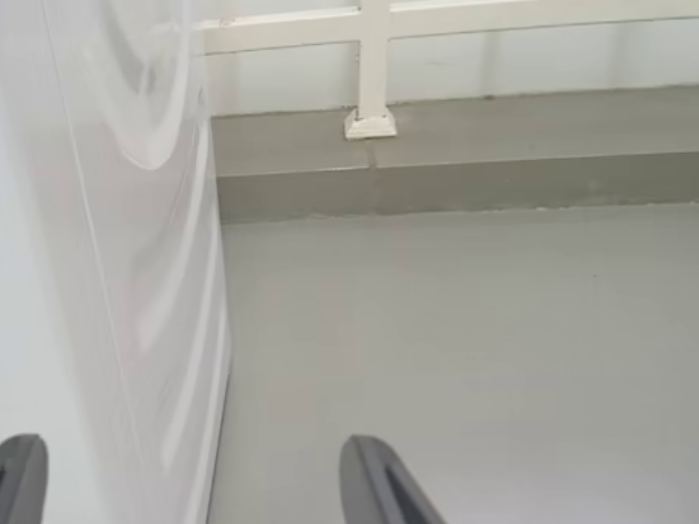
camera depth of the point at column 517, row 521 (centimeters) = 64.4
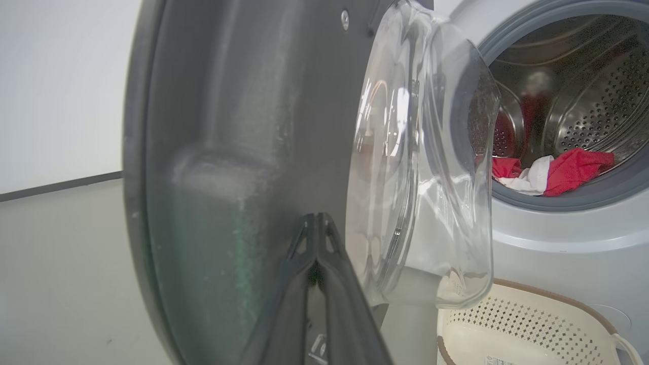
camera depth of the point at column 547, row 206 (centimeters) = 43.8
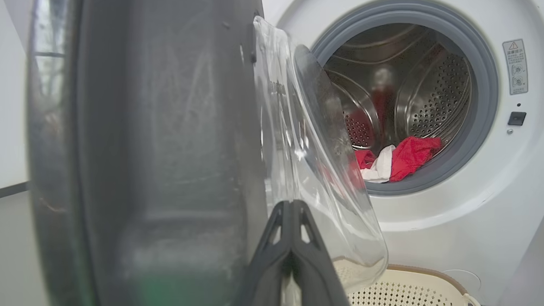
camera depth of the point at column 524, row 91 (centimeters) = 37.1
